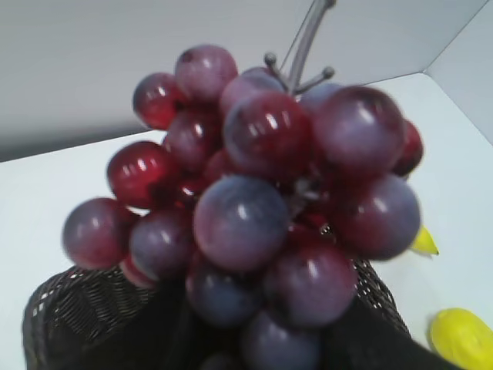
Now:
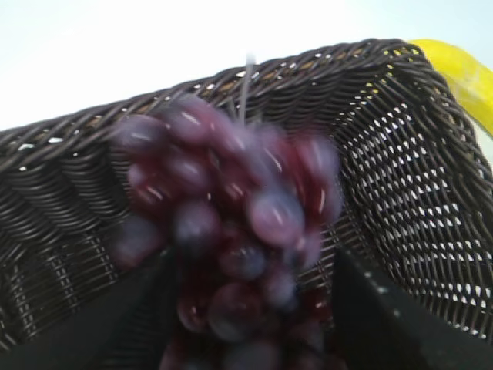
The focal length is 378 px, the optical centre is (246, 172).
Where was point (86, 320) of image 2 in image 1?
on the gripper
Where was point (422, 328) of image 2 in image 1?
on the gripper
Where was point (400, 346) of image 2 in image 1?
on the gripper
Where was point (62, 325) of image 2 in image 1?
on the gripper
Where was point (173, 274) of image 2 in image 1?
on the gripper
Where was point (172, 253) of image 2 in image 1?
on the gripper
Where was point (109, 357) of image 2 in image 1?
on the gripper
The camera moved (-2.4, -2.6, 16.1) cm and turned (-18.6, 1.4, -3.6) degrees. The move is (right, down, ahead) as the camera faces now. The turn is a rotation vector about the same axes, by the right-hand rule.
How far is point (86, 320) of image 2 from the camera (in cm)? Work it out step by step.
Same point in image 1: it moves with the camera, so can't triangulate
Depth ≈ 7.7 cm
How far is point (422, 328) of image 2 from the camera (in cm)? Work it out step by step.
Same point in image 1: it moves with the camera, so can't triangulate
Depth ≈ 7.5 cm
